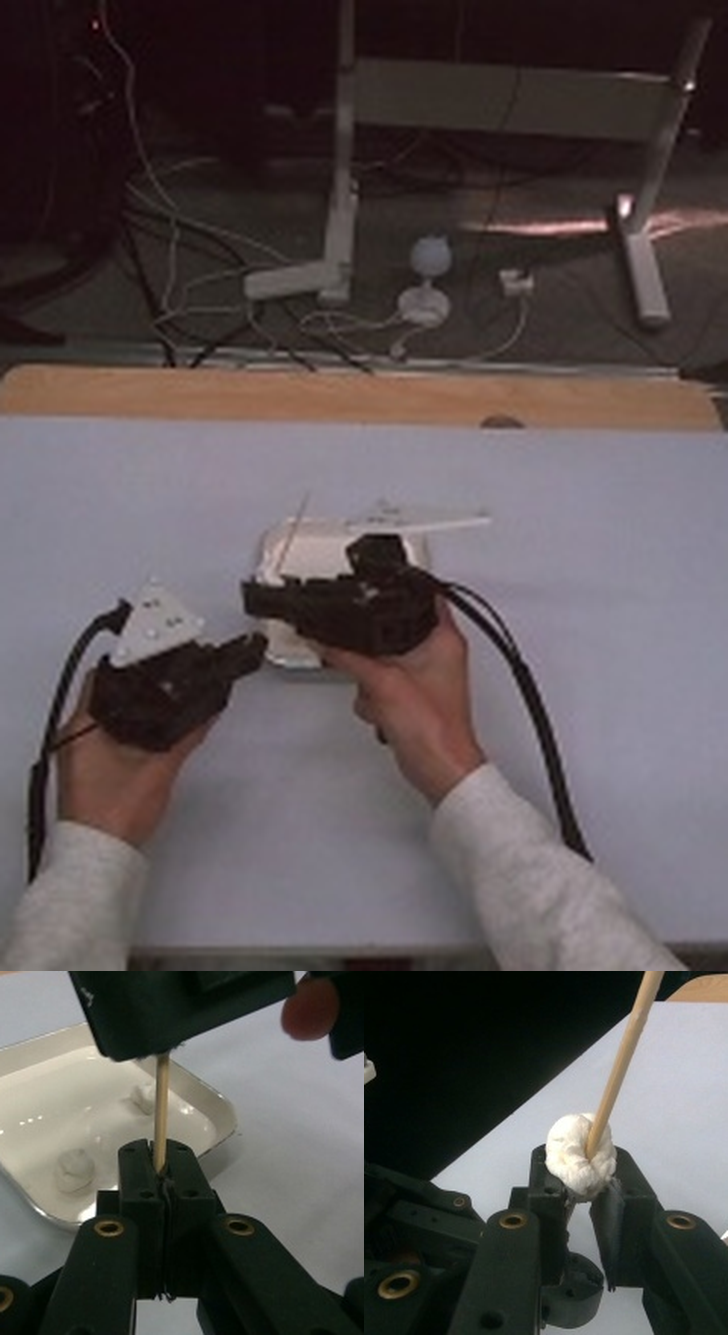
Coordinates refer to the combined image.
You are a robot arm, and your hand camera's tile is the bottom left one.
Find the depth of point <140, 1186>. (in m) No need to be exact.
Looks like 0.08 meters.
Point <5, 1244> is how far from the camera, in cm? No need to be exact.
It's roughly 16 centimeters from the lens.
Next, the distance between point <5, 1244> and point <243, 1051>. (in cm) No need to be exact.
Somewhere around 26 centimeters.
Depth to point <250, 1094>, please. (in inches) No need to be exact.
Around 12 inches.
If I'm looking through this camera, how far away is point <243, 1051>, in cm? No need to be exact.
34 centimeters or so.
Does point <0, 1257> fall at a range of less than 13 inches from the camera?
Yes.
